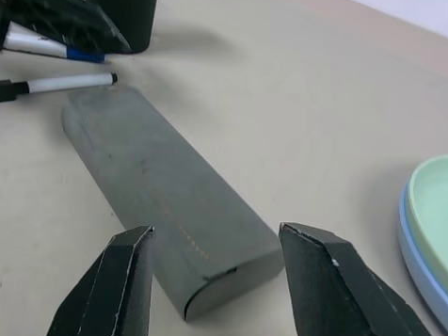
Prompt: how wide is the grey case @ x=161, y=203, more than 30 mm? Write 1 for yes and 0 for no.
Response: 1

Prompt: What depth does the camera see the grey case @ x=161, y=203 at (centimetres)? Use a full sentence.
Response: Seen from the camera, the grey case @ x=161, y=203 lies at a depth of 17.7 cm.

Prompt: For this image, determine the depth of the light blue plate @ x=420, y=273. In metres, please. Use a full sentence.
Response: In camera coordinates, the light blue plate @ x=420, y=273 has a depth of 0.172 m.

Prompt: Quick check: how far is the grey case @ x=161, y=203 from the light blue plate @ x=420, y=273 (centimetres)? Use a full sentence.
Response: In the real scene, the grey case @ x=161, y=203 and the light blue plate @ x=420, y=273 are separated by 12.7 cm, point to point.

